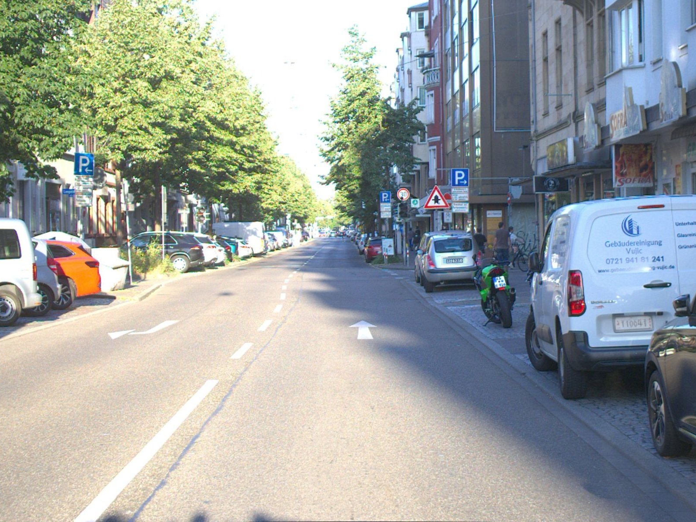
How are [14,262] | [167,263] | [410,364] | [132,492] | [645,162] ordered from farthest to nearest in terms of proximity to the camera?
[167,263], [645,162], [14,262], [410,364], [132,492]

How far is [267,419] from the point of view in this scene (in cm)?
1265

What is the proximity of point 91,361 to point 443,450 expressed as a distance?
8.50 meters

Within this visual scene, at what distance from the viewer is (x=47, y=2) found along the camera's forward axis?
33.2m

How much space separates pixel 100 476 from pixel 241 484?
3.10 feet

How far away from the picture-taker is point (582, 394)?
530 inches

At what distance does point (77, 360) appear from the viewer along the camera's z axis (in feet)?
61.0

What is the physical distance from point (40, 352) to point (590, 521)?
13000mm

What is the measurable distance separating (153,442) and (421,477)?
2.56 m

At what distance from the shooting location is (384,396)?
14.5 metres

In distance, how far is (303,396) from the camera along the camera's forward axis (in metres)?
14.5

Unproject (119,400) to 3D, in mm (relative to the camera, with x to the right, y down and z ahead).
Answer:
(-2151, 1304, 14042)

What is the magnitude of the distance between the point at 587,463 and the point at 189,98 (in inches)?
1965

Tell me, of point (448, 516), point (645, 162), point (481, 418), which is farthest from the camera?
point (645, 162)

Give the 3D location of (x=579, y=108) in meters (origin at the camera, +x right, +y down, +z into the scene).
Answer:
(6.73, -4.40, 43.31)

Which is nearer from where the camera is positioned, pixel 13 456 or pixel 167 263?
pixel 13 456

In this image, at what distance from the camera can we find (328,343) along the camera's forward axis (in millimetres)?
21638

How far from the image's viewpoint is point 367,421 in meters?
12.5

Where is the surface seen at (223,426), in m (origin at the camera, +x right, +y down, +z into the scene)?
(-1.03, 1.35, 12.29)

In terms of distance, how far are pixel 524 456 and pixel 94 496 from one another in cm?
330

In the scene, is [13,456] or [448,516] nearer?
[448,516]

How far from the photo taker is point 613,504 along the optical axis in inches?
348

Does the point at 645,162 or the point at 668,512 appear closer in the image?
the point at 668,512
